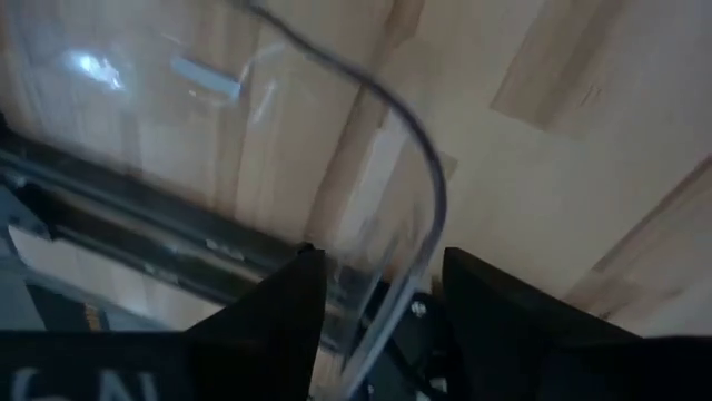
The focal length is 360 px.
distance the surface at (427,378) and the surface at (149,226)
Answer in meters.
Just about 0.198 meters.

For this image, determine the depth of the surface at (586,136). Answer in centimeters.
Maybe 15.4 centimeters.

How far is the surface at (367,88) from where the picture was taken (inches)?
About 6.4 inches from the camera.

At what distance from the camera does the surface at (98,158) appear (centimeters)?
Approximately 22.6 centimeters.

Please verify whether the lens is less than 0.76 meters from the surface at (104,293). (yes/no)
yes

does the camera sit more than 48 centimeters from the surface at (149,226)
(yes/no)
no

